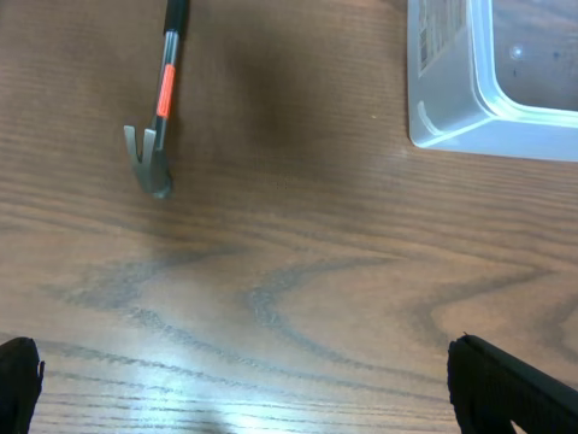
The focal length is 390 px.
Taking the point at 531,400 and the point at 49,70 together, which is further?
the point at 49,70

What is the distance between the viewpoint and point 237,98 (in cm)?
26.5

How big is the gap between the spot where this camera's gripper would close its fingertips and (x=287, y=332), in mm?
164

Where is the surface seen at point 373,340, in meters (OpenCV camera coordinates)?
(0.055, 0.082, 0.264)

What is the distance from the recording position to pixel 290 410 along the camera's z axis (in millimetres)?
249

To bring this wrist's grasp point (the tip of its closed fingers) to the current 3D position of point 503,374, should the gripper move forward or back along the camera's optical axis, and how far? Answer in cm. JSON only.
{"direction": "back", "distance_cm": 1.9}

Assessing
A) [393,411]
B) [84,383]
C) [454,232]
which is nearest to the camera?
[84,383]

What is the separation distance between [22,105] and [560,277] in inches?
15.25

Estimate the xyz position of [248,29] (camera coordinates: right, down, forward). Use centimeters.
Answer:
(-2.9, -13.1, 27.1)

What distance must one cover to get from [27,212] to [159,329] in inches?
4.39

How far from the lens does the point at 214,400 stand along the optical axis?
24.1 centimetres

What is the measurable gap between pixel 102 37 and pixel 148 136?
0.11 metres

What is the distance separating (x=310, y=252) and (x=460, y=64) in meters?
0.14

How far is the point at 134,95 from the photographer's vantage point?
25.2 centimetres

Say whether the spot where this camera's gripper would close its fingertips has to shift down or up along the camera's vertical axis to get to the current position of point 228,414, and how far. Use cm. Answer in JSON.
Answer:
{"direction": "down", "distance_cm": 9.0}

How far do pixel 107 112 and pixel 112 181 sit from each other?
0.05 meters

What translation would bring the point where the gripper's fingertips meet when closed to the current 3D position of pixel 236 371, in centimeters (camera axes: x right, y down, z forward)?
(-2.4, 6.4, 15.1)

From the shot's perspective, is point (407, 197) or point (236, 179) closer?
point (236, 179)

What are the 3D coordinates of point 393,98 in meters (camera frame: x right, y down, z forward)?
(0.073, -0.084, 0.285)

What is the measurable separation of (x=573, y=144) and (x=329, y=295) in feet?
0.56

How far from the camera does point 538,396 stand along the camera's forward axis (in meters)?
0.07

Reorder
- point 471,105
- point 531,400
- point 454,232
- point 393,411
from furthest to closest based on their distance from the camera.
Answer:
point 454,232 → point 393,411 → point 471,105 → point 531,400

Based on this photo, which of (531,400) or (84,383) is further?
(84,383)

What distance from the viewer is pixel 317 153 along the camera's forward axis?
270 millimetres

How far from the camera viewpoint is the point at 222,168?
0.26 meters

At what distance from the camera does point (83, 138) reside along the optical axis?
0.24m

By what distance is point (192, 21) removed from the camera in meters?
0.27
